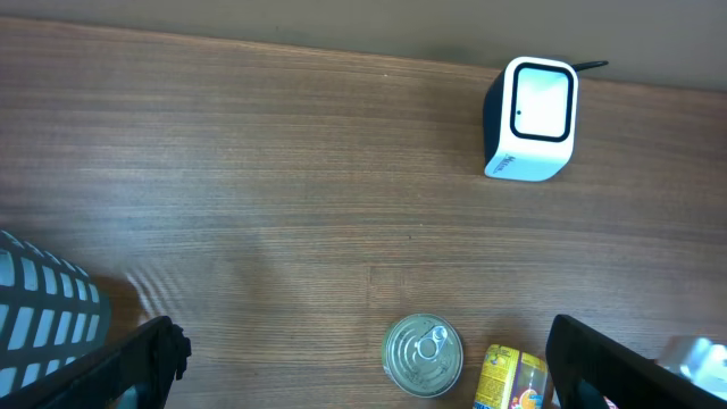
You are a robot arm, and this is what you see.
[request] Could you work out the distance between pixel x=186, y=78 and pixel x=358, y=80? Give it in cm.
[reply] 21.0
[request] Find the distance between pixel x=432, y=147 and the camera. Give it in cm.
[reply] 45.9
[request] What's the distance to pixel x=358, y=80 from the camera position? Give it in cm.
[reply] 47.5
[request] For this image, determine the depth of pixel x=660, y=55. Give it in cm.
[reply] 49.3
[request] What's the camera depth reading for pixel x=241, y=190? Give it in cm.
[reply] 41.0
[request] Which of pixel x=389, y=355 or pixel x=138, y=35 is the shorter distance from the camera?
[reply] pixel x=389, y=355
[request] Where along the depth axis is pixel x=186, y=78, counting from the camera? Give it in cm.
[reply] 44.4
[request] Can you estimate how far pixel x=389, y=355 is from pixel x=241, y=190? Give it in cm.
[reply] 23.4
